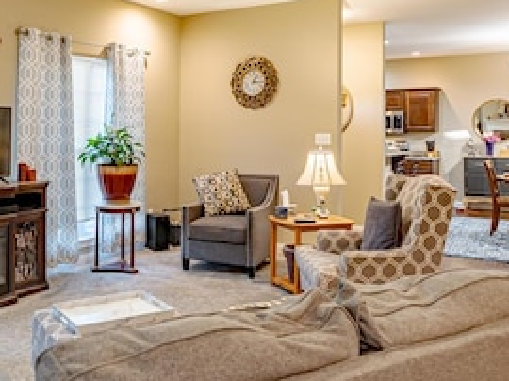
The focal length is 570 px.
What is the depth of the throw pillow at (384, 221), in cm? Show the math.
Edge pixels: (378, 198), (378, 250)
True size ≈ 35.6 cm
Size in pixels = 250 − 198 = 52 px
Distance = focal length × true size ÷ size in pixels = 570 × 35.6 ÷ 52 = 390.2 cm
